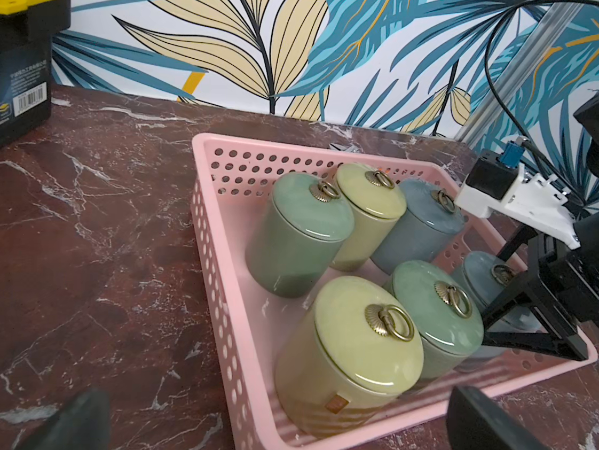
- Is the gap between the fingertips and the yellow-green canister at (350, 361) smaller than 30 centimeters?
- yes
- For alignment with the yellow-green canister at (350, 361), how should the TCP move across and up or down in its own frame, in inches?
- right by 1.8 inches, then down by 3.7 inches
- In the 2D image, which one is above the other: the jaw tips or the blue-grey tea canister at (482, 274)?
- the blue-grey tea canister at (482, 274)
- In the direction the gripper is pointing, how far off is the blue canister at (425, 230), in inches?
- 10.2 inches
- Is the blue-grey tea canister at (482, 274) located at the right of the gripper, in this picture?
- yes
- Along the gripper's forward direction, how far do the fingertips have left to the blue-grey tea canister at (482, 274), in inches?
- 8.0 inches
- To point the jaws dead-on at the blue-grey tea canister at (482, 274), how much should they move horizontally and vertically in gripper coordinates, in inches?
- right by 7.5 inches, then down by 4.7 inches
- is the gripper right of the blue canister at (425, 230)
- no
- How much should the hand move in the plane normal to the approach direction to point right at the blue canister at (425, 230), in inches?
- right by 6.1 inches, then down by 4.3 inches
